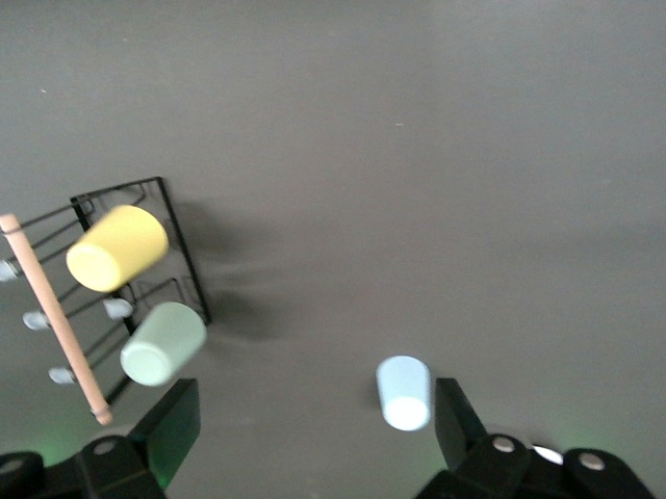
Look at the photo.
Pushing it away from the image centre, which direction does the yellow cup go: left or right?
Left
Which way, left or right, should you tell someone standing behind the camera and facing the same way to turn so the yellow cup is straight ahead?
Left
